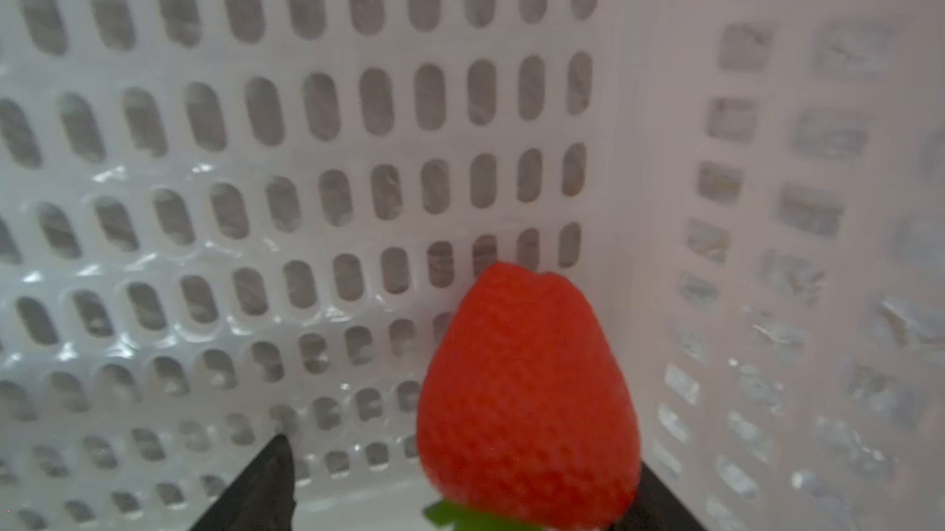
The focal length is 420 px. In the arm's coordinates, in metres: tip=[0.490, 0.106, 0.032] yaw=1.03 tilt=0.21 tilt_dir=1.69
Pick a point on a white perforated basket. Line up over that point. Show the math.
White perforated basket: at (255, 85)
Spot straight below the gripper: (451, 459)
Offset right in the picture ≈ -0.033 m
Offset up in the picture ≈ 0.075 m
Picture right, in the arm's axes = (cos(yaw), sin(yaw)) = (cos(1.03), sin(1.03)) = (0.515, 0.857)
Picture up, in the arm's axes = (-sin(yaw), cos(yaw)) = (-0.857, 0.515)
Move = offset right · picture right + offset up · picture up = -0.033 · (0.515, 0.857) + 0.075 · (-0.857, 0.515) = (-0.081, 0.010) m
Target = tip + move = (0.490, 0.106) + (-0.081, 0.010) = (0.409, 0.116) m
Length of the move = √((-0.081)² + 0.010²) = 0.082 m
Already lined up (within 0.02 m)? 0.082 ≥ 0.02, so no
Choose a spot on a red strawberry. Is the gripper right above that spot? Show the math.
Red strawberry: at (529, 437)
Spot straight below the gripper: (451, 459)
Offset right in the picture ≈ 0.009 m
Offset up in the picture ≈ 0.025 m
Picture right, in the arm's axes = (cos(yaw), sin(yaw)) = (cos(1.03), sin(1.03)) = (0.515, 0.857)
Picture up, in the arm's axes = (-sin(yaw), cos(yaw)) = (-0.857, 0.515)
Move = offset right · picture right + offset up · picture up = 0.009 · (0.515, 0.857) + 0.025 · (-0.857, 0.515) = (-0.017, 0.021) m
Target = tip + move = (0.490, 0.106) + (-0.017, 0.021) = (0.473, 0.127) m
Length of the move = √((-0.017)² + 0.021²) = 0.027 m
Lined up (within 0.02 m)? 0.027 ≥ 0.02, so no
